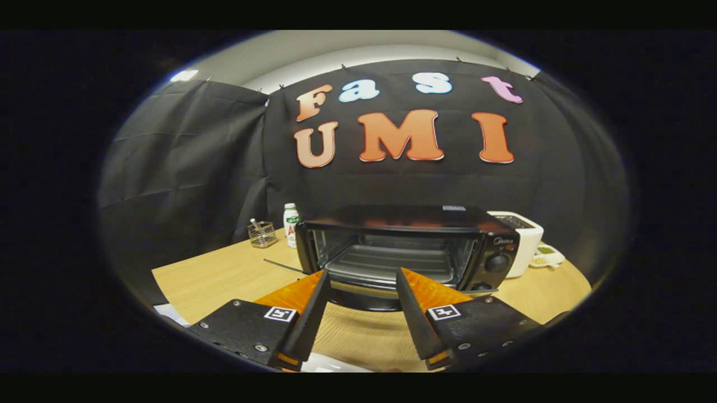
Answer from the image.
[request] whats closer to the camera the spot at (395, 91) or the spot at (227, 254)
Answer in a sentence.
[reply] The spot at (227, 254) is nearer.
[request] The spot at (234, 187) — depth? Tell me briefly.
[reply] Estimated at 913 millimeters.
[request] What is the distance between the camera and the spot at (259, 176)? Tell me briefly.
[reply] 1060 millimeters.
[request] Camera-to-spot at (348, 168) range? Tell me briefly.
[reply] 860 millimeters, roughly.
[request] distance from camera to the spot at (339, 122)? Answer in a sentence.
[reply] It's about 820 millimeters away.
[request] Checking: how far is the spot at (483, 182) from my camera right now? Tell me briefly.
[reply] Depth: 643 millimeters.
